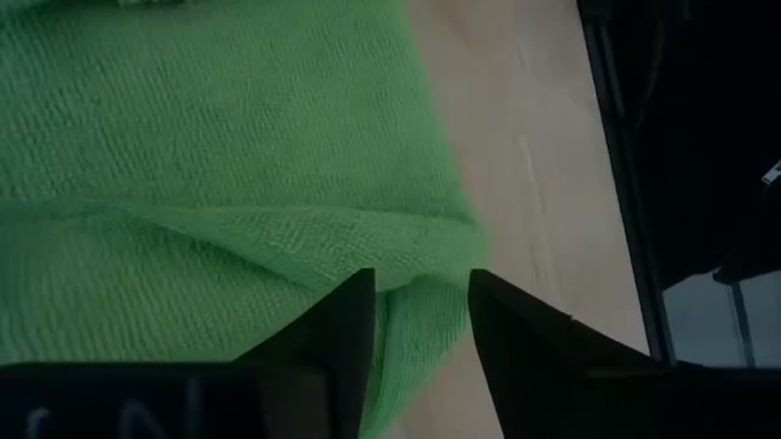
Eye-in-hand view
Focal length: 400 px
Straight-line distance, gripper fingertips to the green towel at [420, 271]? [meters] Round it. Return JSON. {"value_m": 0.04}
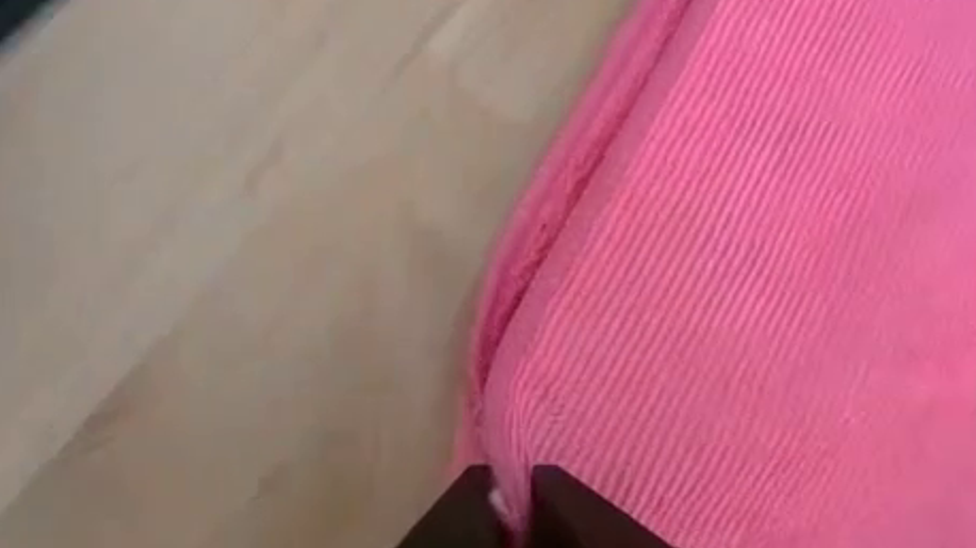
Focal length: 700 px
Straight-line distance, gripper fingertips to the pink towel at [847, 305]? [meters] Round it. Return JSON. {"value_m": 0.07}
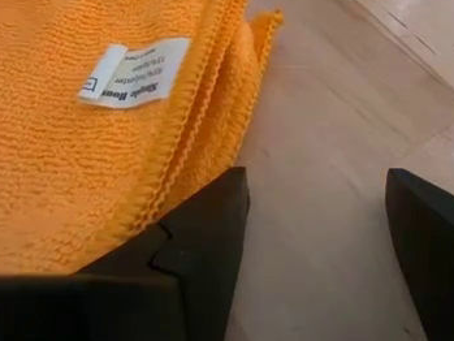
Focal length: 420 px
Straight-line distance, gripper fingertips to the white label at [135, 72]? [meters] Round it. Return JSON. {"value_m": 0.06}
